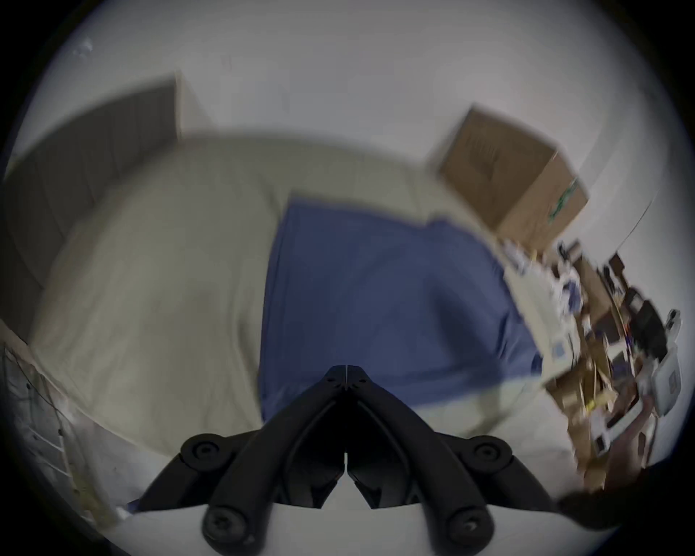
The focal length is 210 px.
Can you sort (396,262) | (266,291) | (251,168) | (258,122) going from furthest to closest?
1. (258,122)
2. (251,168)
3. (396,262)
4. (266,291)

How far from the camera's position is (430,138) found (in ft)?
2.986

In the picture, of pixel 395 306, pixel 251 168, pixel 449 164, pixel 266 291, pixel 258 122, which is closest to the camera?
pixel 266 291

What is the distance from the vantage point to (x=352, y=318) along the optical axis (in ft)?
0.949

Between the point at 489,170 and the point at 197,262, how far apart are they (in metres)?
1.082

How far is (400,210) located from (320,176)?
0.220 metres

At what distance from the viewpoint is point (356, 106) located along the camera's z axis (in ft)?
2.514

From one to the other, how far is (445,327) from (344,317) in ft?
0.598

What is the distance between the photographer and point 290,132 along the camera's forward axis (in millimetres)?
634

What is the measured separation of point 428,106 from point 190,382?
1.298 m

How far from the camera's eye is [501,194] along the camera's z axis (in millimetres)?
656

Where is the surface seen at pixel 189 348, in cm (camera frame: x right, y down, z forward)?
(-19.9, 8.8, 19.8)

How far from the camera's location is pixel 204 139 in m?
0.484

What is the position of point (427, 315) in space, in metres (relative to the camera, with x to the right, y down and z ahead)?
(0.137, 0.063, 0.333)

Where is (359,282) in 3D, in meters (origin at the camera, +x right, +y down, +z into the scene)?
(0.018, 0.006, 0.327)

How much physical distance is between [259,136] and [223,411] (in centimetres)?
76.8

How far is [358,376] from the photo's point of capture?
0.095 meters

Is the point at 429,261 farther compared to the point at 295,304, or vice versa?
the point at 429,261

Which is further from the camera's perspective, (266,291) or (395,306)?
(395,306)

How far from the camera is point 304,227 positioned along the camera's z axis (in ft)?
1.180

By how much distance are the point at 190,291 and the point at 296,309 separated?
0.161 m

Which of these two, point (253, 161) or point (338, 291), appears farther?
point (253, 161)

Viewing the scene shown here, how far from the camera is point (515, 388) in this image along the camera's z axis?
300 mm
